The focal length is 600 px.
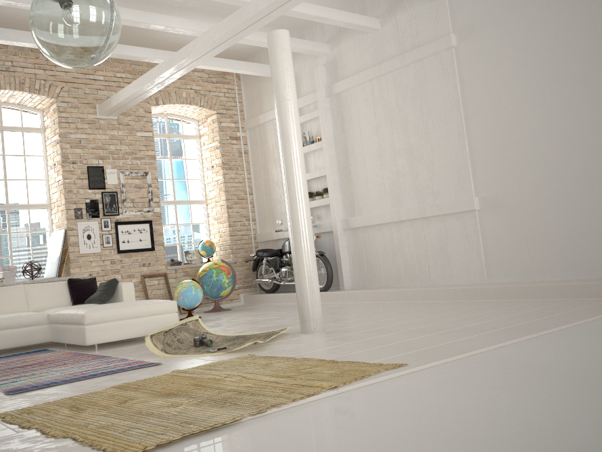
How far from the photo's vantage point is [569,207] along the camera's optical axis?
765 centimetres

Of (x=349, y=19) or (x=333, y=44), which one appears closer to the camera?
(x=349, y=19)

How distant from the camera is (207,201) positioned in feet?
38.8

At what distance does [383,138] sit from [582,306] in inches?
159

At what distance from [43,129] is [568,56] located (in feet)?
25.4

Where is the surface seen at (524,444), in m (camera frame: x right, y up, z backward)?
(0.81, -0.80, -2.38)

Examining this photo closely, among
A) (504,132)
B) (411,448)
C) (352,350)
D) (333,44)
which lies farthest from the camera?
(333,44)

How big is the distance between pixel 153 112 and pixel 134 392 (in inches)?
325

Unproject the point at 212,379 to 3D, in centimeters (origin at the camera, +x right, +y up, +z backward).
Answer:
(-59, -102, -396)

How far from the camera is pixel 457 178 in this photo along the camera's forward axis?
8.65 metres

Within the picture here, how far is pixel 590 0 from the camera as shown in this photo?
7356 mm

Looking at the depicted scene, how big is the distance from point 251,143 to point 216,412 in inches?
361

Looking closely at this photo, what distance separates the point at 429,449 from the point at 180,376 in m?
2.25

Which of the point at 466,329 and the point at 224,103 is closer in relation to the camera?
the point at 466,329

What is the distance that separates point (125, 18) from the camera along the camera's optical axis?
7.63 m

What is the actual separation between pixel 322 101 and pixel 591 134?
4159mm

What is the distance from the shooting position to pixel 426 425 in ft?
8.85

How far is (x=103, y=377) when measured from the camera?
442cm

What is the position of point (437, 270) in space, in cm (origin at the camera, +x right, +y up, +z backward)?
(191, -63, -895)

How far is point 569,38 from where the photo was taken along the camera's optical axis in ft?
24.7

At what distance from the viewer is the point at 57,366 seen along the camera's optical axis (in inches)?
205

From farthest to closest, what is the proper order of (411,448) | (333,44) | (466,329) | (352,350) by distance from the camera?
(333,44) > (466,329) > (352,350) > (411,448)

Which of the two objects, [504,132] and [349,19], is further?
[349,19]
